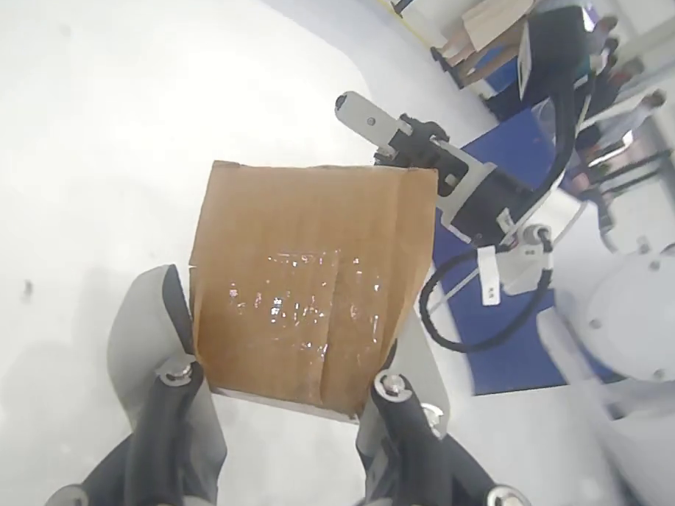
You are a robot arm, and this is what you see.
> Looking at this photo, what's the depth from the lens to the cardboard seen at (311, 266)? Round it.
11 centimetres.
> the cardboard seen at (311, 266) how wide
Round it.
7 centimetres.
